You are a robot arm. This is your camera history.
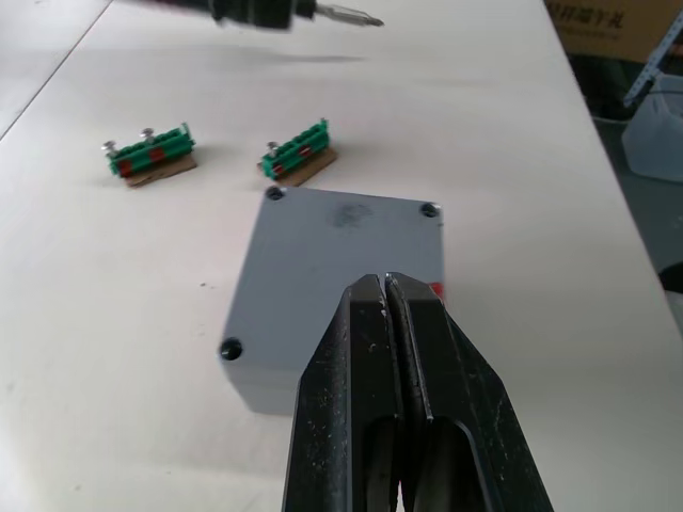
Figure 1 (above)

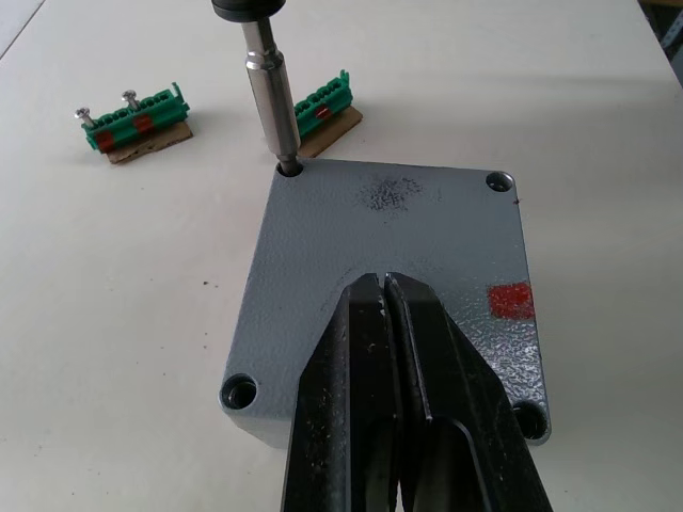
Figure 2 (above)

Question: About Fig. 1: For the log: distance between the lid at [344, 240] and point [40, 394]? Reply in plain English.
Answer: Roughly 14.7 centimeters in a straight line.

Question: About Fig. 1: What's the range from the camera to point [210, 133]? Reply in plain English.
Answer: The depth is 27.2 centimeters.

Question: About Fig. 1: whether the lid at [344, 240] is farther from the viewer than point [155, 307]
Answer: no

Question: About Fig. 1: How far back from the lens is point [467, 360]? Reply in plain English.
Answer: It's roughly 6.7 centimeters from the lens.

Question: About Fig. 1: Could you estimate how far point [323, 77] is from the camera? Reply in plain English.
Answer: About 30.6 centimeters.

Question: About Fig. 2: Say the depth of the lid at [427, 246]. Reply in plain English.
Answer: I'd estimate 11.5 centimeters.

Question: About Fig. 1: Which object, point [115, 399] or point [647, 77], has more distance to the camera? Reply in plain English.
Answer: Point [647, 77], I'd say.

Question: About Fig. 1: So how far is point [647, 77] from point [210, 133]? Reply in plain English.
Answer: Somewhere around 143.9 centimeters.

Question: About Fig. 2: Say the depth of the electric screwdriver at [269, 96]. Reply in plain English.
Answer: Approximately 10.4 centimeters.

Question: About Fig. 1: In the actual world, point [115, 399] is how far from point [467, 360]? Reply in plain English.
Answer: roughly 16.6 centimeters

